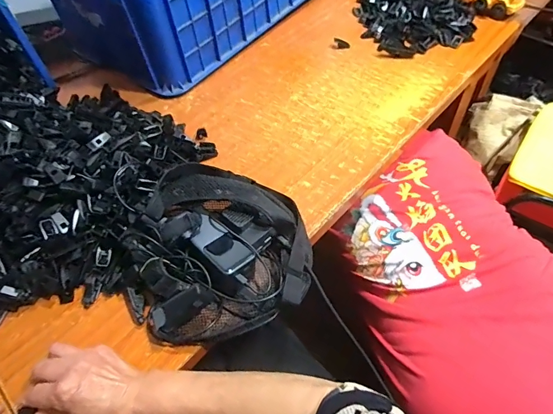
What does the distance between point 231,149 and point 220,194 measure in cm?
16.3

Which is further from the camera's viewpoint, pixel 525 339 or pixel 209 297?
pixel 525 339

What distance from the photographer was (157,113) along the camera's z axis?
0.757 m

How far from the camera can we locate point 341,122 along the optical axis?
0.727 m

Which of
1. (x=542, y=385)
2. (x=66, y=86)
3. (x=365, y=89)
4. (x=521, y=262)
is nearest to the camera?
(x=542, y=385)

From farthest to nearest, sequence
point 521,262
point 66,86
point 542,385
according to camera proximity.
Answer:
point 66,86 → point 521,262 → point 542,385

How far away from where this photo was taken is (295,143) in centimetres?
69.9

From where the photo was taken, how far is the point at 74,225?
54.2 centimetres

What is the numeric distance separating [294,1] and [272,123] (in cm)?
46.8

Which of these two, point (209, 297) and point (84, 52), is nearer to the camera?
point (209, 297)

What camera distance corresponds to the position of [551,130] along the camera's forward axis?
1003 mm

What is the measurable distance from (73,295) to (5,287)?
0.270ft

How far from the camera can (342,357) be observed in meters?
0.681

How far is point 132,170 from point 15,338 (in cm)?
27.8

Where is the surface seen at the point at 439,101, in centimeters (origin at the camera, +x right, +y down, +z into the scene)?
(32.3, -20.9, 74.8)

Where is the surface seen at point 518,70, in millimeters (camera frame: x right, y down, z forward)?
(996, -564, 1556)

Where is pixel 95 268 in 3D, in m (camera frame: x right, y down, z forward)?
(-0.258, 0.087, 0.538)

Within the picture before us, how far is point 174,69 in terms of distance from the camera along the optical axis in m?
0.788

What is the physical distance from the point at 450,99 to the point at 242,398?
69.9 centimetres

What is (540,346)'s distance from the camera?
542 mm

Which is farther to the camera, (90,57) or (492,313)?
(90,57)

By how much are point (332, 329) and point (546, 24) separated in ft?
4.956

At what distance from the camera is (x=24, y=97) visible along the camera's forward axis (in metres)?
0.693
